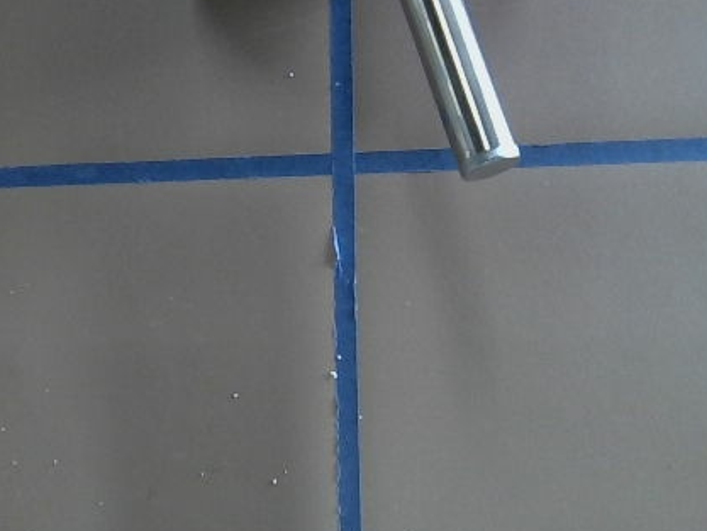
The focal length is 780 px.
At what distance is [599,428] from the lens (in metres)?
0.348

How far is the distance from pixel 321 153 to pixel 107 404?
0.502 feet

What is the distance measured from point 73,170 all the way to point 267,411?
0.144 meters

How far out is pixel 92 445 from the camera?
1.184 ft

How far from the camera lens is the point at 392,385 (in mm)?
353

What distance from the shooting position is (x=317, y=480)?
354 millimetres

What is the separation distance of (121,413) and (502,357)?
17.7 cm

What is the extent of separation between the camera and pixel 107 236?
0.363 meters

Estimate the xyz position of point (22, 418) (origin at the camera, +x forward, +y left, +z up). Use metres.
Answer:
(0.363, 0.156, -0.072)

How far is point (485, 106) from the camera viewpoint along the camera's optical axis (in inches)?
9.53

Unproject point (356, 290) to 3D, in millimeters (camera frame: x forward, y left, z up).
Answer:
(355, -1, -12)

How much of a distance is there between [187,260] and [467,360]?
0.136m

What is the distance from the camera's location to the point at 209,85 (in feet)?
1.185

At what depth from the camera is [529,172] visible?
352mm

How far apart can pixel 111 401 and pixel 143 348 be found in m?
0.029

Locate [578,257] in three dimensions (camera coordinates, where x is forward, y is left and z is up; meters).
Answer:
(0.350, -0.099, 0.004)

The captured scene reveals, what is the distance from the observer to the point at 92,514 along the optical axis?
0.360 meters

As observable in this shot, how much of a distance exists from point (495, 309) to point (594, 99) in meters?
0.102
